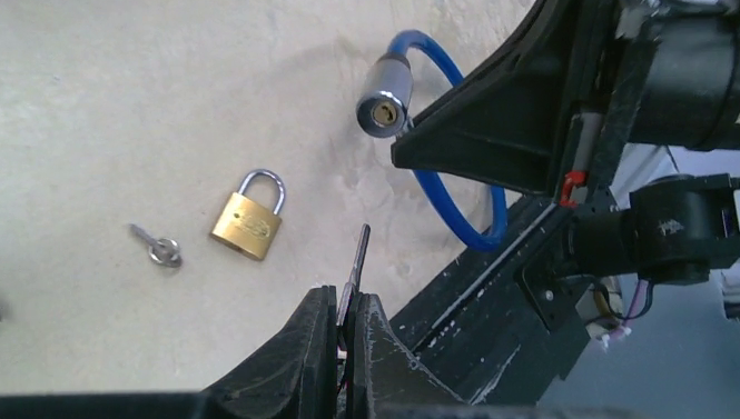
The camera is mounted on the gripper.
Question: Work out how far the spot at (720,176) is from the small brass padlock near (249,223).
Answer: 35.5 centimetres

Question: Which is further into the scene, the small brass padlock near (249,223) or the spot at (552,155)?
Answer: the small brass padlock near (249,223)

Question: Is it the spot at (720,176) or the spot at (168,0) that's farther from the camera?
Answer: the spot at (720,176)

